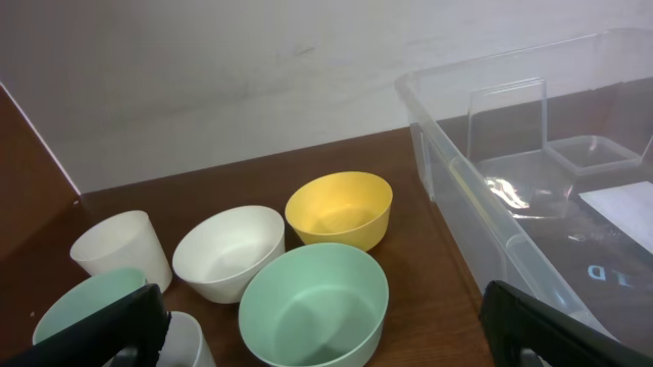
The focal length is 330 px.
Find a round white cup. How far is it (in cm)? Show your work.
Pixel: (230, 246)
Edges: (194, 287), (267, 208)
Apparent size = √((267 - 194)² + (287 - 208)²) = 108 px
Physical size ≈ 11.6 cm
Depth = focal length × physical size / apparent size = 330 × 11.6 / 108 = 35.4 cm
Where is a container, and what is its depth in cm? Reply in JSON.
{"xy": [532, 116], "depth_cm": 43.3}
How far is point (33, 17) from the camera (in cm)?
53.2
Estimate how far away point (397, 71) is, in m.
0.57
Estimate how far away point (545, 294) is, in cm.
13.5
